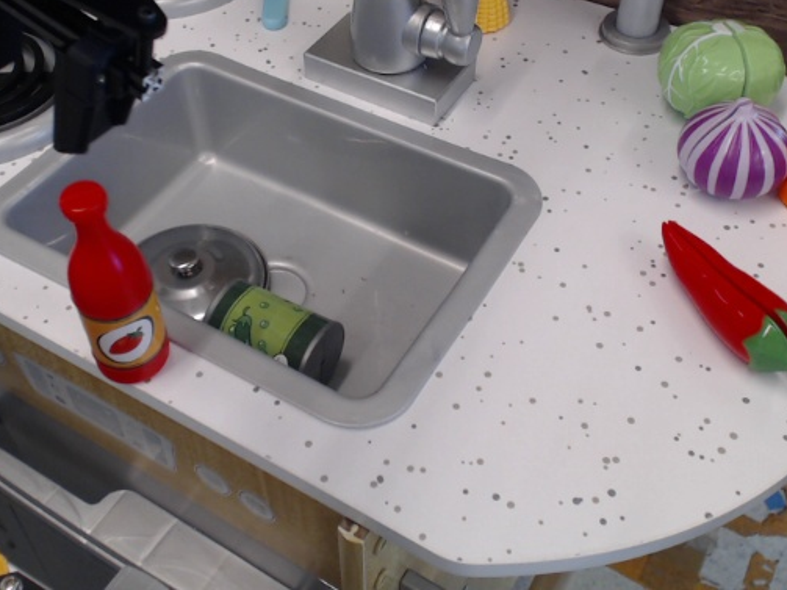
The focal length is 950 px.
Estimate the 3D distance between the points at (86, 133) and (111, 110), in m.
0.020
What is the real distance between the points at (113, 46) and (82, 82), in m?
0.015
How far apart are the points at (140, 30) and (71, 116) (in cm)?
4.7
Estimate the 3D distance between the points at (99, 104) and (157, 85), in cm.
2.0
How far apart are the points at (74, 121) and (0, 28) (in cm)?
6.0
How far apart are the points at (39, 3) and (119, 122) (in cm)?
5.2
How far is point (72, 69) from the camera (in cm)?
29.5
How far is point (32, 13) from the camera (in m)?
0.306
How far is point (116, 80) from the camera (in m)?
0.303
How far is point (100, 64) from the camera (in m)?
0.294
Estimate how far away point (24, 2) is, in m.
0.305
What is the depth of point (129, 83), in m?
0.301
